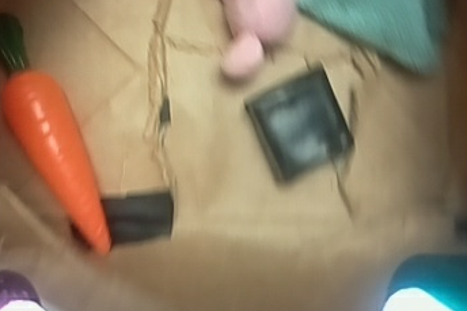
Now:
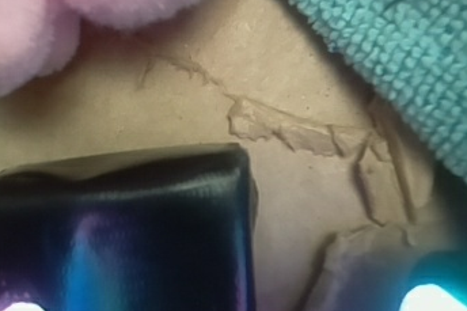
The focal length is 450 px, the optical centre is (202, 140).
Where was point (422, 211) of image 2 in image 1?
[381, 69]
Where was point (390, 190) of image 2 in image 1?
[367, 66]
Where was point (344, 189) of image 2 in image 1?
[352, 71]
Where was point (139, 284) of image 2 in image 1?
[304, 111]
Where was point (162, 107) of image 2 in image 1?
[283, 66]
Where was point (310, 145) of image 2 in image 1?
[336, 61]
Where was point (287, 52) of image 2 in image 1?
[317, 33]
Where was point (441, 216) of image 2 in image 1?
[388, 69]
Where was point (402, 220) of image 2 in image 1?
[375, 75]
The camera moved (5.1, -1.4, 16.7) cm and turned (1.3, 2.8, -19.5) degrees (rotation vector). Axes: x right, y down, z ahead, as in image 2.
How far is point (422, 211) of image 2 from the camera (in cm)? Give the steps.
In image 1: (381, 69)
Lens distortion: small
With the camera's turn undone = (381, 69) rotated by (-1.3, -2.8, 19.5) degrees = (367, 139)
Disparity in y = 139 - 211 = -72 px
Pixels from centre = 139 - 140 = -1 px
Depth = (focal length · move down - pixels from centre · move ahead) / disparity = (450 · (-1.4) - (-1) · 16.7) / (-72) = (-630 - (-16.7)) / (-72) = -613.3 / (-72) = 8.5 cm
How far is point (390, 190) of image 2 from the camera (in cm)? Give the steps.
In image 1: (367, 66)
Lens distortion: small
With the camera's turn undone = (367, 66) rotated by (-1.3, -2.8, 19.5) degrees = (356, 132)
Disparity in y = 132 - 190 = -58 px
Pixels from centre = 132 - 140 = -8 px
Depth = (focal length · move down - pixels from centre · move ahead) / disparity = (450 · (-1.4) - (-8) · 16.7) / (-58) = (-630 - (-133.6)) / (-58) = -496.4 / (-58) = 8.6 cm
